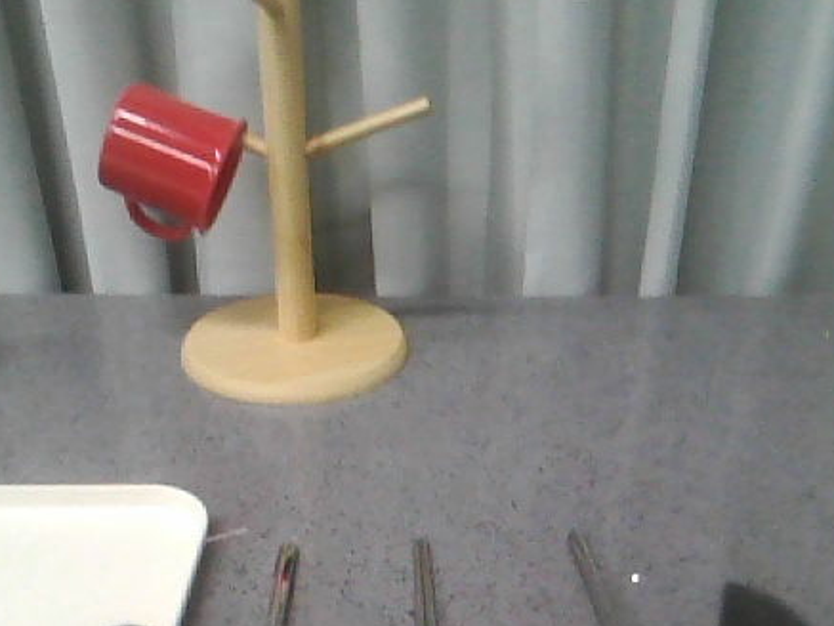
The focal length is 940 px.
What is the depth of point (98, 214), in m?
0.700
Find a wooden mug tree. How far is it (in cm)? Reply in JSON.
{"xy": [296, 346], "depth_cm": 61.3}
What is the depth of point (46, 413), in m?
0.556
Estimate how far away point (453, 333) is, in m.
0.659
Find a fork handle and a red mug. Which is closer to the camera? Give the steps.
Fork handle: at (289, 556), depth ≈ 44.8 cm
Red mug: at (170, 155), depth ≈ 54.0 cm
Compare the depths: 44.8 < 54.0
Closer: fork handle
